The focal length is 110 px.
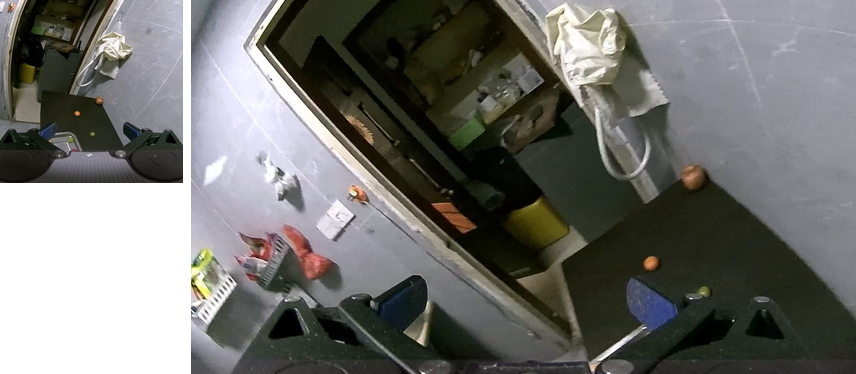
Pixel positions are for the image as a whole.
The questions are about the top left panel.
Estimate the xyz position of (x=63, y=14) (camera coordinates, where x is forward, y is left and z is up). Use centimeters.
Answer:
(153.7, 52.4, 148.0)

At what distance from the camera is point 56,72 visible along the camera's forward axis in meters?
1.305

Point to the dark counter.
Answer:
(60, 106)

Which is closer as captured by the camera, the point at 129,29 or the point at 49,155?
the point at 49,155

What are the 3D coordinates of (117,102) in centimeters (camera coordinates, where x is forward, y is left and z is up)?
(72.1, -18.3, -7.3)

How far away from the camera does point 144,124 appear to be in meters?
0.502

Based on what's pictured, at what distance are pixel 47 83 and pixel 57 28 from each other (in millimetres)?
1177

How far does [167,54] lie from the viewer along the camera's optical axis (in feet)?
1.399

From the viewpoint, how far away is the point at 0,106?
2.755ft

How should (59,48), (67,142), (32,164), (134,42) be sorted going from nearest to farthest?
1. (32,164)
2. (67,142)
3. (134,42)
4. (59,48)

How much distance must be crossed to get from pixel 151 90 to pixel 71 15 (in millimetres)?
1967

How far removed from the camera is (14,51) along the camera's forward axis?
0.733m

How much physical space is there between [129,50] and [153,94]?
1.090ft

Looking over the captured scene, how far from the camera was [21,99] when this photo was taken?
4.478 ft

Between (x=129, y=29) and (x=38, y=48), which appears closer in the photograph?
(x=129, y=29)

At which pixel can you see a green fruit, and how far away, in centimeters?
(70, 139), 45.5 centimeters

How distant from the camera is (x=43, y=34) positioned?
1557 mm

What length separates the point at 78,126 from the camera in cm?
57.3

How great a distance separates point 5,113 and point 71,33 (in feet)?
5.942
